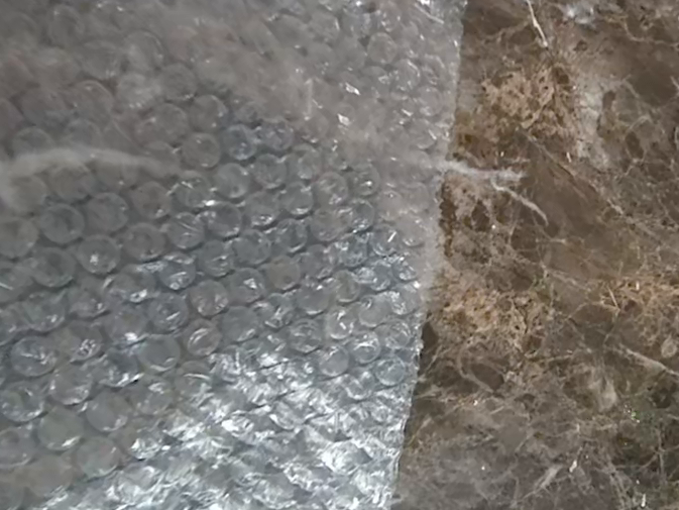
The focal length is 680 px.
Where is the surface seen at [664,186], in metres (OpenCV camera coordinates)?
(0.133, -0.026, 0.257)

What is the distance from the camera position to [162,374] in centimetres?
19.4

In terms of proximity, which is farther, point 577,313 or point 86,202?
point 577,313

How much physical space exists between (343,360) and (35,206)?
0.087 metres

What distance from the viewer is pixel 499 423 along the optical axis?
0.225m

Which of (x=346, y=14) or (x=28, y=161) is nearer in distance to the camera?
(x=28, y=161)

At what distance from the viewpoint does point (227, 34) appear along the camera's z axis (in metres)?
0.205

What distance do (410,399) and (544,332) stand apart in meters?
0.057

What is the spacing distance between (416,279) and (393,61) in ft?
0.217

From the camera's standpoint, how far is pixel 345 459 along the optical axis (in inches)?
8.11

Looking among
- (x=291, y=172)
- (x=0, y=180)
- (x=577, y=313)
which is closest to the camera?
(x=0, y=180)

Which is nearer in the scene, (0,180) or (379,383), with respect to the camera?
(0,180)

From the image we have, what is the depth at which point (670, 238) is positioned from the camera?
0.256m

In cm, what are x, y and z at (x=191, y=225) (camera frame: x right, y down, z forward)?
(-3.8, -0.7, 19.9)

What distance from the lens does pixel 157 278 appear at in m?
0.195

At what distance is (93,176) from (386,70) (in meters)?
0.090

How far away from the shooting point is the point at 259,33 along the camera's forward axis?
208 mm

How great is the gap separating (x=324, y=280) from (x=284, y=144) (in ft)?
0.128

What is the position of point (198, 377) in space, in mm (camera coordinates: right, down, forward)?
(-36, 31, 195)

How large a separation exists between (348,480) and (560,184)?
122mm

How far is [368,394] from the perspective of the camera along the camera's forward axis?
209 millimetres

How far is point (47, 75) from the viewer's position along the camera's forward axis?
19.2cm

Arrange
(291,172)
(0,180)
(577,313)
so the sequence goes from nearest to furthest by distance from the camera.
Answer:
1. (0,180)
2. (291,172)
3. (577,313)
